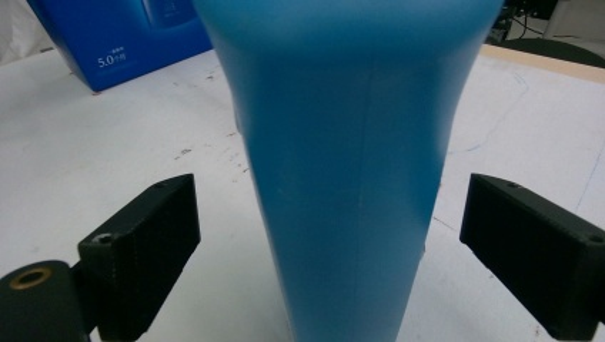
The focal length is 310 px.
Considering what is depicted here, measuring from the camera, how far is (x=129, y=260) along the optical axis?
0.066m

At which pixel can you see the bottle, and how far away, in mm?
(350,164), 50 mm

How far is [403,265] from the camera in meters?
0.077

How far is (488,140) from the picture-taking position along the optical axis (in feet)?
0.838

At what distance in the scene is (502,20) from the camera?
128.7 cm

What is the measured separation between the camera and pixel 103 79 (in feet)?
1.199

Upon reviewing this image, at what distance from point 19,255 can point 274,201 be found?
9.26 inches

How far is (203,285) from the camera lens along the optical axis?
0.585ft

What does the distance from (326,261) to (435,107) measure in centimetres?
4.0

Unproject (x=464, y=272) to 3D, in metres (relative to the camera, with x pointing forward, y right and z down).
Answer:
(0.173, 0.092, 0.057)

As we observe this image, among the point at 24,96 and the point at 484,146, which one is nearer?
the point at 484,146

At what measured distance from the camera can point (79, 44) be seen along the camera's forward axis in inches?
13.23

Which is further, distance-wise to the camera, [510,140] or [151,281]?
[510,140]

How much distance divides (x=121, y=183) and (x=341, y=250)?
23.8 cm

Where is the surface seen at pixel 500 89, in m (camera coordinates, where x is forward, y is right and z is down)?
(0.312, 0.202, -0.084)

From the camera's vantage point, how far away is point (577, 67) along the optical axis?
35.9 cm

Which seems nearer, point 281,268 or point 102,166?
point 281,268

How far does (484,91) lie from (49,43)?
1666mm
